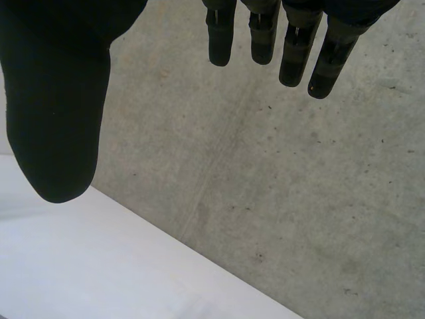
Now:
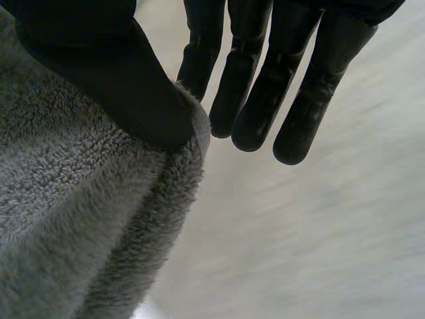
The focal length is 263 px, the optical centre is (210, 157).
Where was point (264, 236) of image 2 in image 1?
[254, 180]
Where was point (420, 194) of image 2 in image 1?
[357, 134]
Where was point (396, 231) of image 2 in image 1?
[343, 162]
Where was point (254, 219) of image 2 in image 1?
[245, 169]
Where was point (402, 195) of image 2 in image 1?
[345, 137]
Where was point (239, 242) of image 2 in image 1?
[236, 188]
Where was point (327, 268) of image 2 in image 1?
[300, 194]
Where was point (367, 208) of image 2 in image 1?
[324, 149]
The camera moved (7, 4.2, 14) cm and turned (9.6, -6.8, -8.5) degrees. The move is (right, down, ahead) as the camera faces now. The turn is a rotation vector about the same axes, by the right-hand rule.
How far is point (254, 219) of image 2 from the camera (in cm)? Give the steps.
In image 1: (245, 169)
Lens distortion: small
Without the rotation = (245, 169) rotated by (-9.6, 6.8, 8.5) degrees = (273, 222)
Disparity in x = 273 - 254 = 19 px
Pixels from centre = 273 - 210 = 63 px
Depth = (focal length · move right - pixels from centre · move ahead) / disparity = (263 · 7 - 63 · 14) / 19 = (1841 - 882) / 19 = 959 / 19 = 50.5 cm
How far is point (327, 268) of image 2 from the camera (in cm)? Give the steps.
In image 1: (300, 194)
Lens distortion: small
Without the rotation = (300, 194) rotated by (-9.6, 6.8, 8.5) degrees = (331, 260)
Disparity in y = 260 - 268 = -8 px, too small to triangulate
Estimated depth ≈ 43.1 cm
